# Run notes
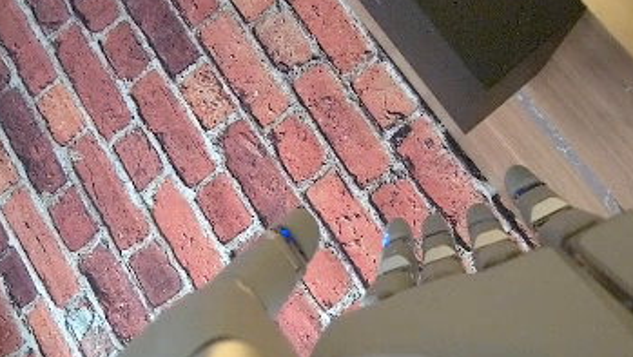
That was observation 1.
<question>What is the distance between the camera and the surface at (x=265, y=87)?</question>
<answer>61.1 centimeters.</answer>
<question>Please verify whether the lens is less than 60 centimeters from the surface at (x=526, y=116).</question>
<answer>Yep.</answer>
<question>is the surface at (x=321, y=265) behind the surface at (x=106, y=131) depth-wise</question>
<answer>Nope.</answer>
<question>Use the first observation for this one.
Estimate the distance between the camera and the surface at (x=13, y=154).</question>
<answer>72.5 centimeters.</answer>
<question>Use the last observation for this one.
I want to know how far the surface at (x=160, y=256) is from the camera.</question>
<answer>63.4 centimeters.</answer>
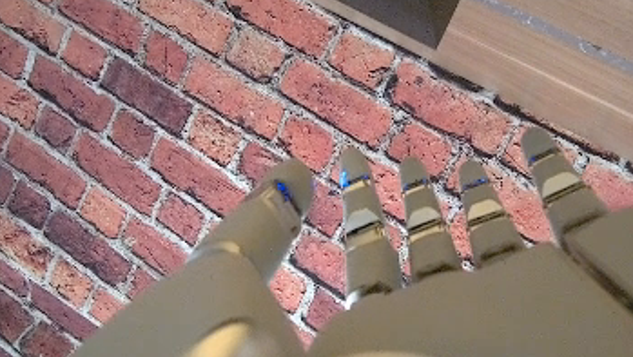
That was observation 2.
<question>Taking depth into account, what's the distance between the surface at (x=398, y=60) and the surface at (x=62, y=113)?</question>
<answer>59.0 centimeters.</answer>
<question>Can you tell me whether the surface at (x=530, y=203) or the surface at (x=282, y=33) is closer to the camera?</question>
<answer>The surface at (x=530, y=203).</answer>
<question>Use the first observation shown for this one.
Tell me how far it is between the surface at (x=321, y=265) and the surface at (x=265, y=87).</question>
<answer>25.1 centimeters.</answer>
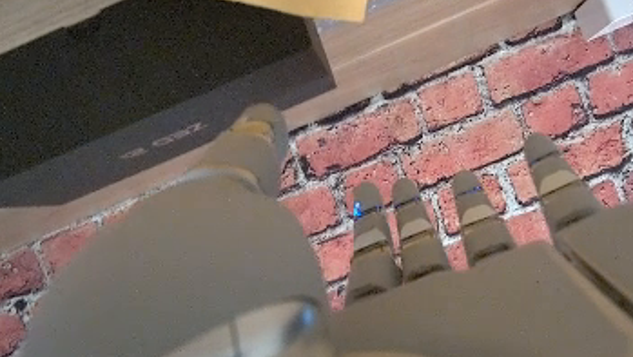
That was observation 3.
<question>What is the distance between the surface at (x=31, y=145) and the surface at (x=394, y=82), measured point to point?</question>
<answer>41.8 centimeters.</answer>
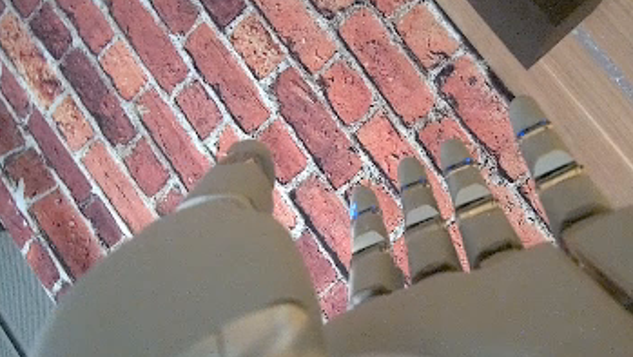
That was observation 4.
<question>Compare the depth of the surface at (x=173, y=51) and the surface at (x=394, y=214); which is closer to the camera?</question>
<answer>The surface at (x=394, y=214).</answer>
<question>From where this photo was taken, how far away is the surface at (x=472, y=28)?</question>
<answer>48.7 centimeters.</answer>
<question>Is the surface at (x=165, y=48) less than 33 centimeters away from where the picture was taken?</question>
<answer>Nope.</answer>
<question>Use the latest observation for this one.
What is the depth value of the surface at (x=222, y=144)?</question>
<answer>68.2 centimeters.</answer>
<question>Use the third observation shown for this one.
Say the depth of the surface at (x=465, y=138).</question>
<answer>55.3 centimeters.</answer>
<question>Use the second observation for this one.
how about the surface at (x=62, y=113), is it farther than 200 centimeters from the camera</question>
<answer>Nope.</answer>
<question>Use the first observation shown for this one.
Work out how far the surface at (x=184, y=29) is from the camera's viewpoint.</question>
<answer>65.9 centimeters.</answer>
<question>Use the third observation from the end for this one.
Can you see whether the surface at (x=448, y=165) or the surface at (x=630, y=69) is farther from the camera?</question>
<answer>The surface at (x=448, y=165).</answer>
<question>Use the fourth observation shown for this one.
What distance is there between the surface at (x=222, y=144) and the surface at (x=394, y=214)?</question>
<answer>29.8 centimeters.</answer>
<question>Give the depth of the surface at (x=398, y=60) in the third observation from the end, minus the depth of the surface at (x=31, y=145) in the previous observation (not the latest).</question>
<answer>35.1 centimeters.</answer>
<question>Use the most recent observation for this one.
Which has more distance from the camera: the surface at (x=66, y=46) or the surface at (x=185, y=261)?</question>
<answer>The surface at (x=66, y=46).</answer>
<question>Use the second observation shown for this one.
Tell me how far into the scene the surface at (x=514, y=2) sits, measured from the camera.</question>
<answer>26.3 centimeters.</answer>
